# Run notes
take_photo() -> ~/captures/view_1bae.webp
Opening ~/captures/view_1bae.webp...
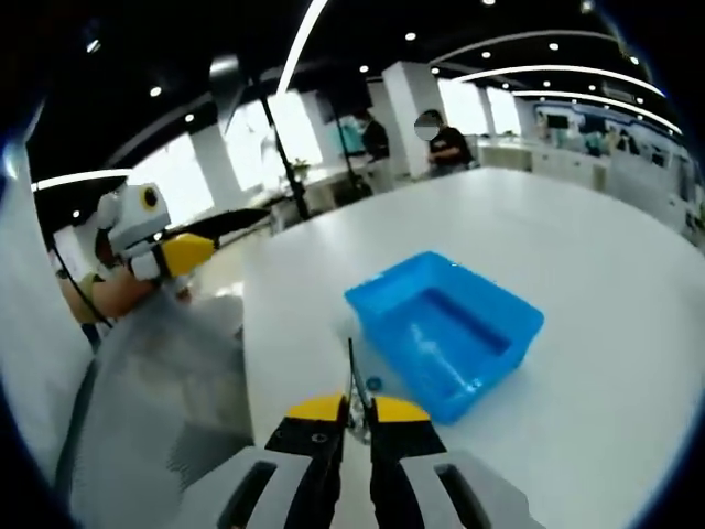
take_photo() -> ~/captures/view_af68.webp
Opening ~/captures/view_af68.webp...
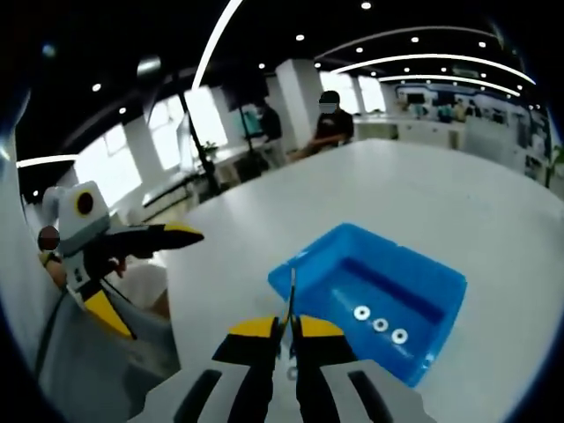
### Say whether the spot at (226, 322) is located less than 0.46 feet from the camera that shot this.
No

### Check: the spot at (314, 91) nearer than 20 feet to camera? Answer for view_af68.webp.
Yes

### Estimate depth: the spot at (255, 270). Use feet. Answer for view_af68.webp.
Close to 0.9 feet.

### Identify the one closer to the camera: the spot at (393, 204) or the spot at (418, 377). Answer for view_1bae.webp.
The spot at (418, 377).

